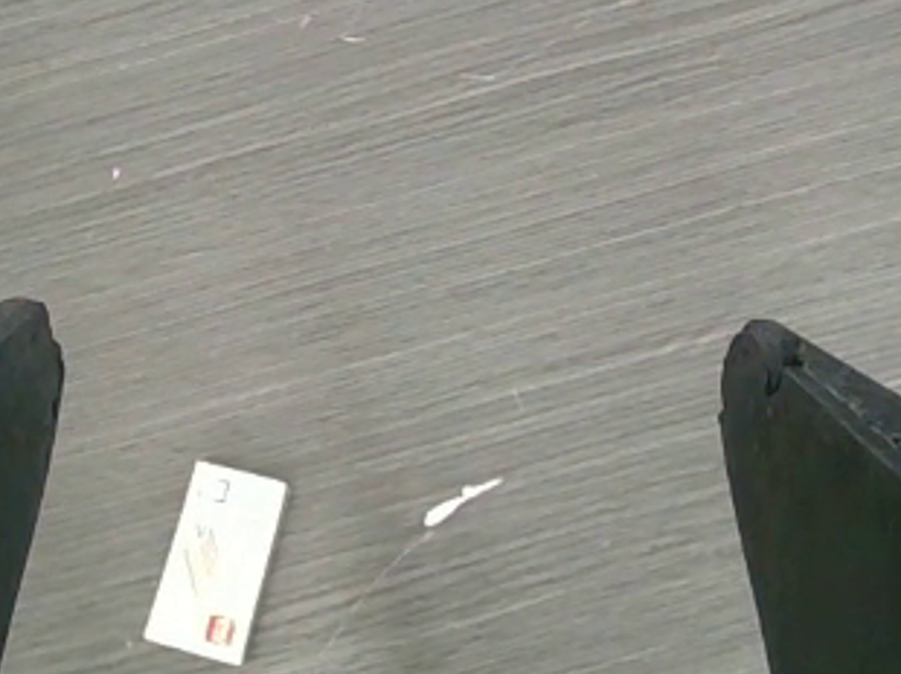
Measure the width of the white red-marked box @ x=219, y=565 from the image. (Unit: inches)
About 1.2 in, judging by the image.
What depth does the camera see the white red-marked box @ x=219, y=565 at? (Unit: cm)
The white red-marked box @ x=219, y=565 sits about 37.5 cm away.
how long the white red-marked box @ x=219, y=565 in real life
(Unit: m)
0.054 m end to end.
